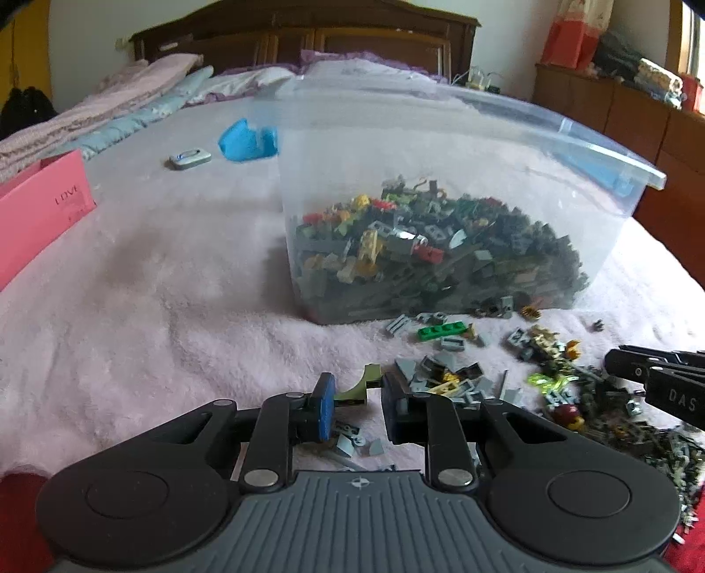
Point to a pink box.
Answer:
(40, 212)

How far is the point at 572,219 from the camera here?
0.18m

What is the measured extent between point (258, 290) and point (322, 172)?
0.374ft

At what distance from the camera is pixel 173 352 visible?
0.18 metres

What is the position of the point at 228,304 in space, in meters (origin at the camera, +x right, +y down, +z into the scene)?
(-0.091, 0.002, 0.216)

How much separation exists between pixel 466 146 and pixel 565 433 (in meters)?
0.13

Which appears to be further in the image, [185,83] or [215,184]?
[185,83]

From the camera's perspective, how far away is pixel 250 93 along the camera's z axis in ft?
3.85

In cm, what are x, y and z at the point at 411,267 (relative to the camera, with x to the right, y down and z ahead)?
(3.0, -2.1, 19.1)

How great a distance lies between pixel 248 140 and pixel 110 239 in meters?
0.23

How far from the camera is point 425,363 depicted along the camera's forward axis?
0.616ft

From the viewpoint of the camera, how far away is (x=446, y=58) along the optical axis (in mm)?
1452

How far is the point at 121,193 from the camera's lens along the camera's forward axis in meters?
0.37

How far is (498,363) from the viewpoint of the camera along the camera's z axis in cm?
19.0

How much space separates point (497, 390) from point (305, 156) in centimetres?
16.1

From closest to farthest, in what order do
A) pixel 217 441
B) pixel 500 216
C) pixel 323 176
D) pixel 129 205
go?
pixel 217 441 → pixel 323 176 → pixel 500 216 → pixel 129 205

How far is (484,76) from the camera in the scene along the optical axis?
146.4cm

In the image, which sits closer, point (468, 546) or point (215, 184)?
point (468, 546)

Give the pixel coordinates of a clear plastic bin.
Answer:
[441,146]
